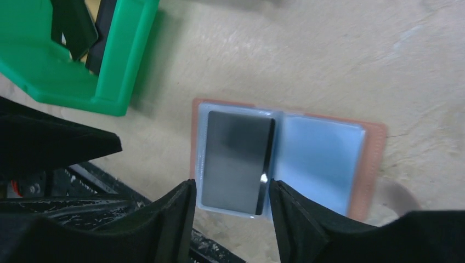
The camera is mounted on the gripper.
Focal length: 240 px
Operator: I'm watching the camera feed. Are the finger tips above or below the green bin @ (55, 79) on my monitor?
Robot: below
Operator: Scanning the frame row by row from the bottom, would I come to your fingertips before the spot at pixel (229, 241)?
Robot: no
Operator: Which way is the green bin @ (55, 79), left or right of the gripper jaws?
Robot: left
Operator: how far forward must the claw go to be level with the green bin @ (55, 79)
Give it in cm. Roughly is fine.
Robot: 11
